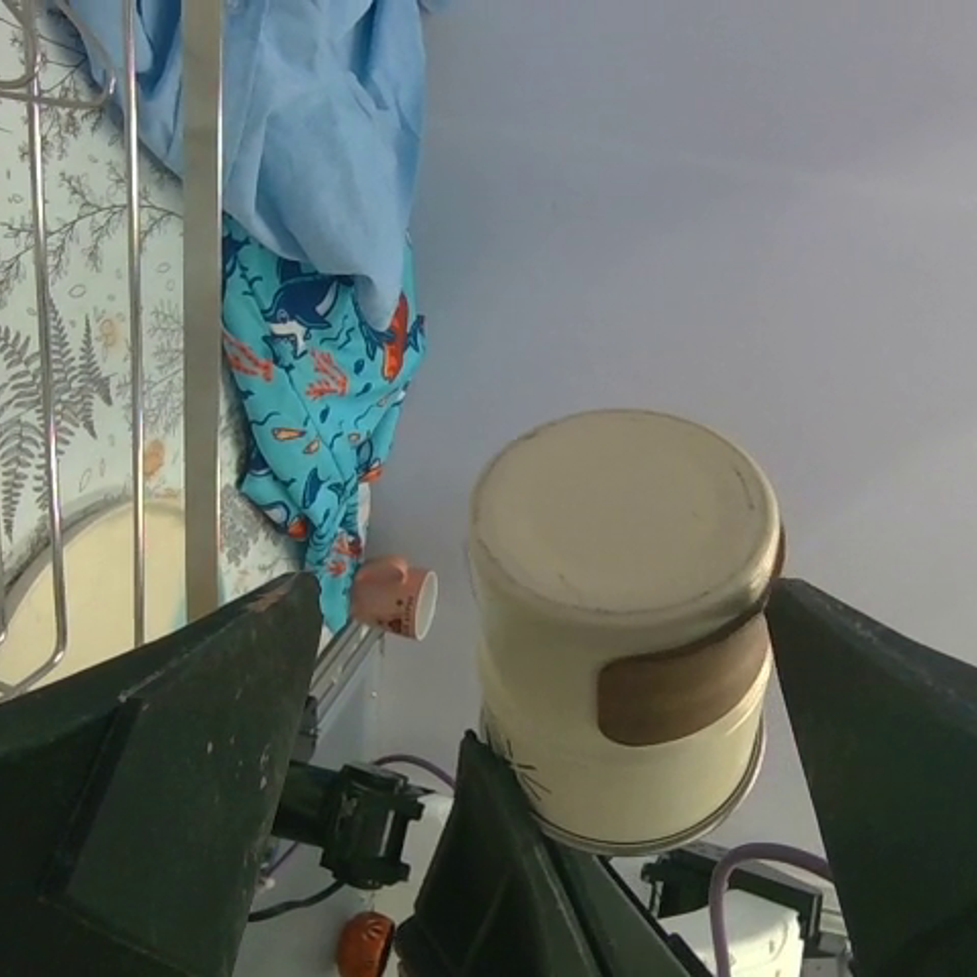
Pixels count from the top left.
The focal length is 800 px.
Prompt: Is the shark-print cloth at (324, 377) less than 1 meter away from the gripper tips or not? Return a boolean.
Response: true

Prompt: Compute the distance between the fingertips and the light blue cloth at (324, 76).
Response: 0.387 meters

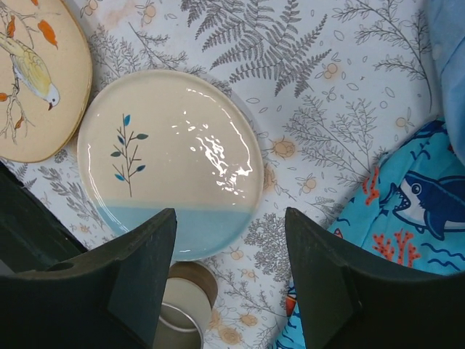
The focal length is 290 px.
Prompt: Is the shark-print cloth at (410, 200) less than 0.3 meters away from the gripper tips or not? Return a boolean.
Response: true

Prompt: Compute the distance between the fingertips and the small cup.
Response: 0.180 meters

